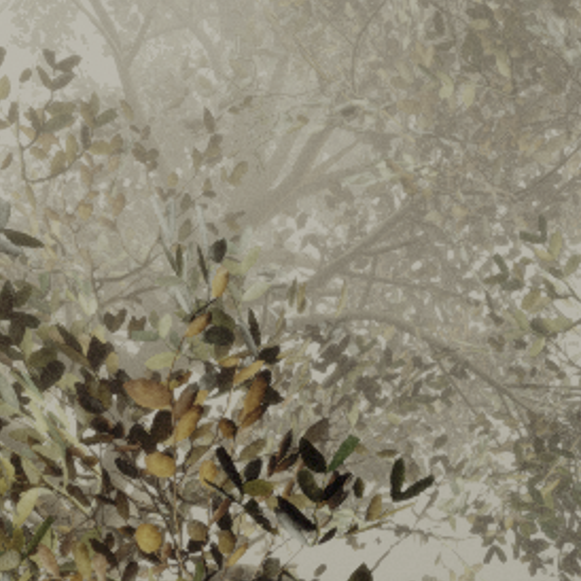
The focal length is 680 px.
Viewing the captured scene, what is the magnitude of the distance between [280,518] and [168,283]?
2.27 meters

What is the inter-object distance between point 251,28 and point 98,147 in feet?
12.6

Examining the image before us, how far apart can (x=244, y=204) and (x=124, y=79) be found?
79.0 inches

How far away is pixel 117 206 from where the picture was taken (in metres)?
5.22

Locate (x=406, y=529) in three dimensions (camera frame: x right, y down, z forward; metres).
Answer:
(1.05, 2.19, 5.85)

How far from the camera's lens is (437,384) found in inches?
244

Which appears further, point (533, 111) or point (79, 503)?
point (533, 111)

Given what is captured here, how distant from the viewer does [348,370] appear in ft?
17.8

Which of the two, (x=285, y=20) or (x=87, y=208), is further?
(x=285, y=20)

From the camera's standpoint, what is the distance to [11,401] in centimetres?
283

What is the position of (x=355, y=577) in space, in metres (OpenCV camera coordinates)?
(0.25, 1.13, 2.50)

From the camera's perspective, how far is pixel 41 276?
163 inches

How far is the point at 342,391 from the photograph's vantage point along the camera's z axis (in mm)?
5827

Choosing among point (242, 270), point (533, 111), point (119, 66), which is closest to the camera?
point (242, 270)

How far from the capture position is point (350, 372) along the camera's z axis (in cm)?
584

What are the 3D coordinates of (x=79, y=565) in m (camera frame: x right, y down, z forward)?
(-0.66, 0.87, 2.10)

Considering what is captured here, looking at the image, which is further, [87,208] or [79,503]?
[87,208]

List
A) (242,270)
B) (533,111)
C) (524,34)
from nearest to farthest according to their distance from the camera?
(242,270) → (524,34) → (533,111)

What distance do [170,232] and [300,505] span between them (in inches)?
59.4

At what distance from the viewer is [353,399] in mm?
5812

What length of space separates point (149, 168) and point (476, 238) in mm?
3795

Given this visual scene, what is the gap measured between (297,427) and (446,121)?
3.37m

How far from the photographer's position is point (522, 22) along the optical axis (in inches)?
223
